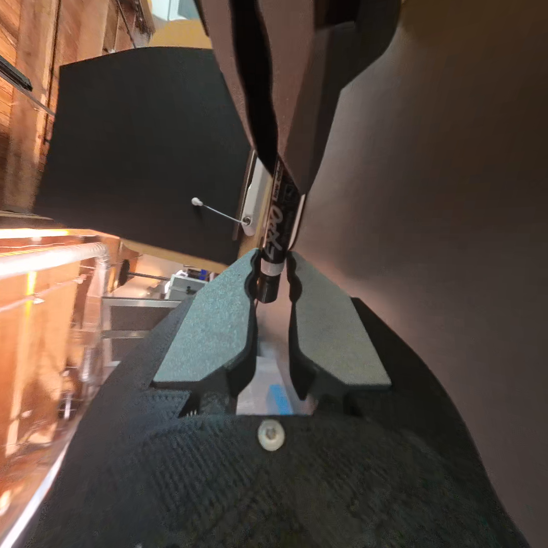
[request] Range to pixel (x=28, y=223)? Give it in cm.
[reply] 286.0cm.
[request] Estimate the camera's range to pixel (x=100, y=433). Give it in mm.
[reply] 53mm.
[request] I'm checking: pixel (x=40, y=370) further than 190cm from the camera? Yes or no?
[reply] Yes.
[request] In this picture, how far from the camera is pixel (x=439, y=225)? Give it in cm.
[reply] 14.7cm.
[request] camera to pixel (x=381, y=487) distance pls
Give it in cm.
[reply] 4.3cm.
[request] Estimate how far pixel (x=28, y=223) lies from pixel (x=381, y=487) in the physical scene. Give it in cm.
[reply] 421.8cm.
